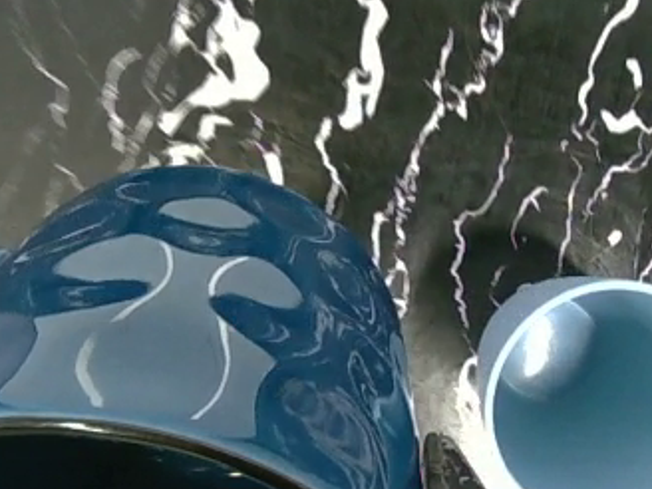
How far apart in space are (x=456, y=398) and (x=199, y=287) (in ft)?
0.80

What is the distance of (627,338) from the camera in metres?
0.29

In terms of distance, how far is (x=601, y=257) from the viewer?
323 mm

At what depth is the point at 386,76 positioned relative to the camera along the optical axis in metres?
0.33

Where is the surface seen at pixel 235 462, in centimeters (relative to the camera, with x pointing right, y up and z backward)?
(-1.0, -2.4, -8.3)

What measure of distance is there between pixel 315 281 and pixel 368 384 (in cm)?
2.1

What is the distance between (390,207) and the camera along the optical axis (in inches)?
12.99

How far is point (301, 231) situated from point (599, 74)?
22.9 cm

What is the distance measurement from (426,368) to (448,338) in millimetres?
16

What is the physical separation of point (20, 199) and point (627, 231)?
0.26 meters

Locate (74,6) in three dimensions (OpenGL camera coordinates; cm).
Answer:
(-10.0, 9.4, -33.8)

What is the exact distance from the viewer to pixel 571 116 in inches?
12.66

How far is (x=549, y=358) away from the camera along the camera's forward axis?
32.5 centimetres

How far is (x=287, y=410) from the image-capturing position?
3.58 inches

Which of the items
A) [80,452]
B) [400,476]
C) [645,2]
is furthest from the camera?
[645,2]

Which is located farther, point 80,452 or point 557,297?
point 557,297

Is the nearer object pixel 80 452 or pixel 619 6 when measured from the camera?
pixel 80 452

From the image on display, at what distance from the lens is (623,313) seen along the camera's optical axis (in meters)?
0.29

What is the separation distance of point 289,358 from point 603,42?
26.8 centimetres

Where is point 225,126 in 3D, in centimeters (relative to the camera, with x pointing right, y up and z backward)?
(-4.0, 4.8, -33.4)

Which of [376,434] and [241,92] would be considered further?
[241,92]

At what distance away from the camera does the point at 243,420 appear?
8.6 cm

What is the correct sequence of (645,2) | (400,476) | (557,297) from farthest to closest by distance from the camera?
(645,2) > (557,297) > (400,476)
